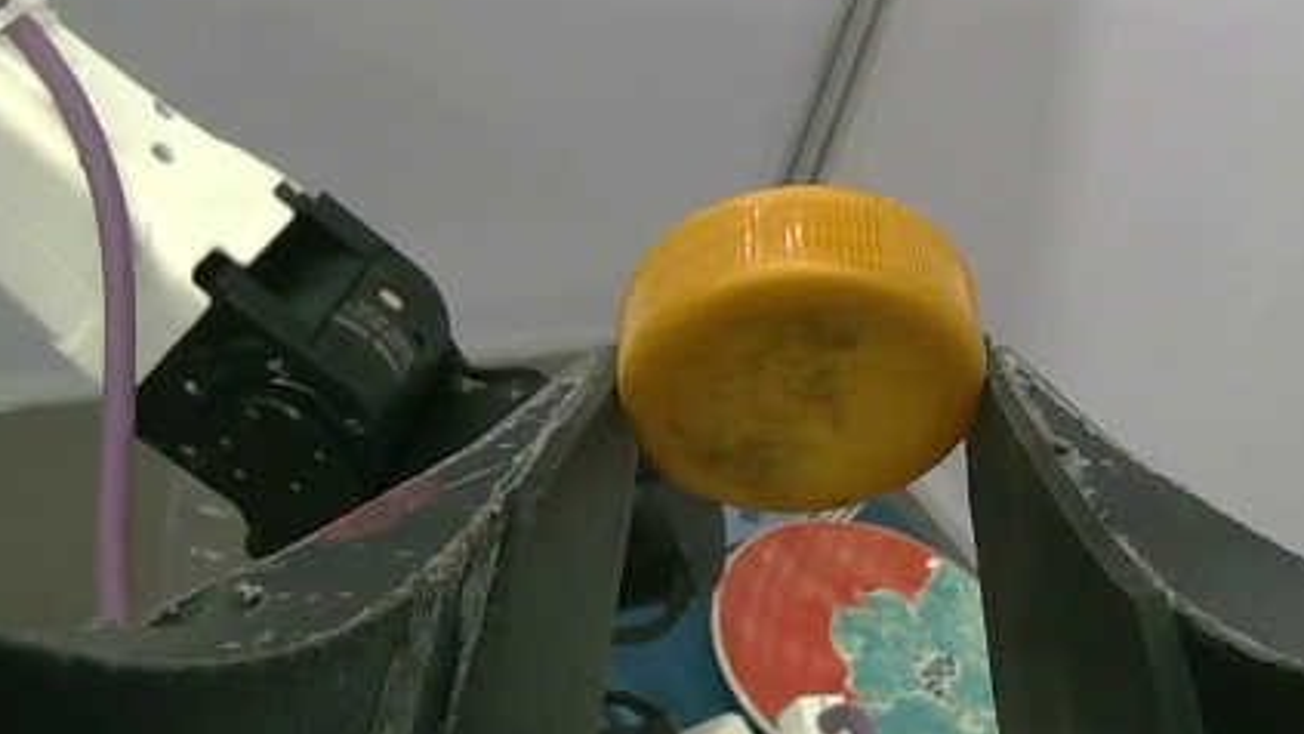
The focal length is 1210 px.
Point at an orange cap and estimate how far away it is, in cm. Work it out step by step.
Position in the image: (803, 334)
Edges: (621, 374), (978, 323)
Span in the image = √((978 − 621)² + (374 − 323)²) = 361 px
Physical span ≈ 3.9 cm
Distance from the camera = focal length × physical span / span in the image = 1210 × 3.9 / 361 = 13.1 cm
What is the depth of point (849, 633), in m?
0.775
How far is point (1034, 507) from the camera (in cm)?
10.4
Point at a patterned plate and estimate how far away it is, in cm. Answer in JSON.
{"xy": [855, 612], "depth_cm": 79.3}
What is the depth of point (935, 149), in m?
0.974
